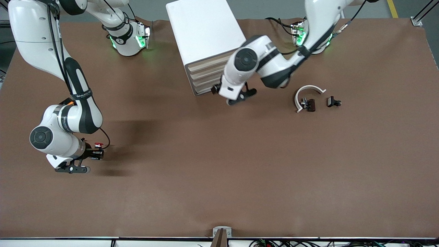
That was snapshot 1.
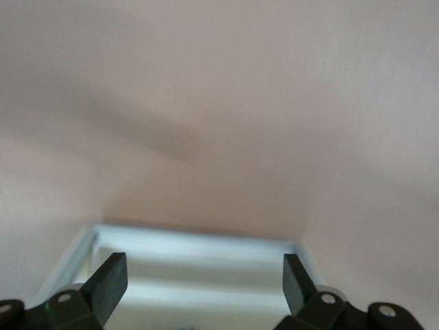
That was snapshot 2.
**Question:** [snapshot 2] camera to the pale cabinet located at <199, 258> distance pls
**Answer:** The depth is 34.4 cm.

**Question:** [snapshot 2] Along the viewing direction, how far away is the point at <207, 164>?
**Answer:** It's about 30.9 cm away.

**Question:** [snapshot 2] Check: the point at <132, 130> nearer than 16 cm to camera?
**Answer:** no

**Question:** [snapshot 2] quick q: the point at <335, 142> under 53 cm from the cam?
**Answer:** yes

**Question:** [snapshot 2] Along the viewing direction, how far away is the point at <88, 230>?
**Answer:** About 32.0 cm from the camera.

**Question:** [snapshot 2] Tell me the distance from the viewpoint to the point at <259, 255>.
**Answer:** Close to 34.8 cm.

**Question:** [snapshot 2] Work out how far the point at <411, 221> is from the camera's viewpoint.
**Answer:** Depth: 35.5 cm.

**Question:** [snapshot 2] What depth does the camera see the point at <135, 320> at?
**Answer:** I'd say 30.1 cm.

